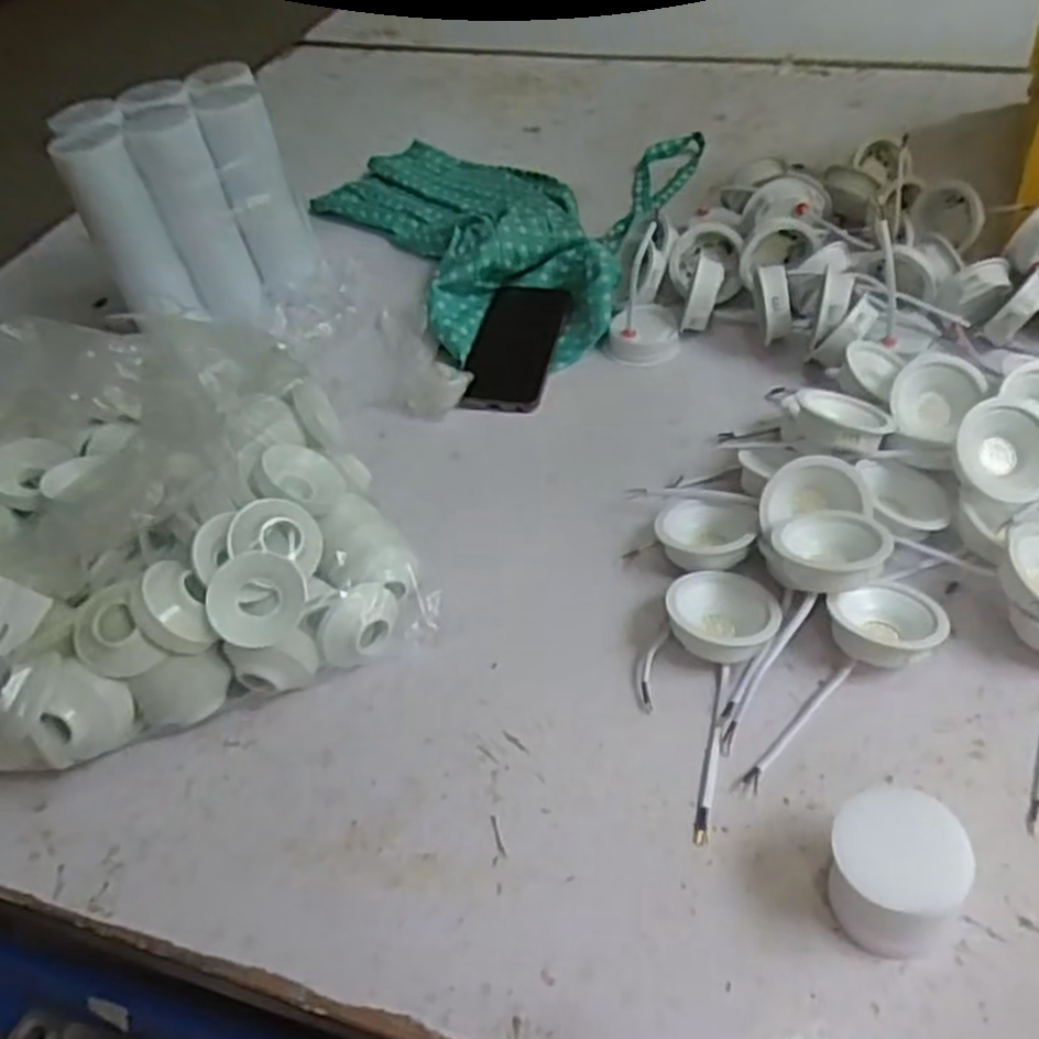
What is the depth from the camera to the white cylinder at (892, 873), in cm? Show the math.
Opposite edges: (903, 787), (904, 959)
Real size parallel to the image plane ≈ 8.6 cm
Size in the image = √((904 − 903)² + (959 − 787)²) = 172 px
Focal length ≈ 870 px
Distance from the camera = focal length × real size ÷ size in the image = 870 × 8.6 ÷ 172 = 43.5 cm
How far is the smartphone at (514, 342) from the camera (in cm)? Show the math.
Opposite edges: (534, 288), (493, 410)
Real size parallel to the image plane ≈ 11.9 cm
Size in the image = √((534 − 493)² + (410 − 288)²) = 129 px
Distance from the camera = focal length × real size ÷ size in the image = 870 × 11.9 ÷ 129 = 80.3 cm
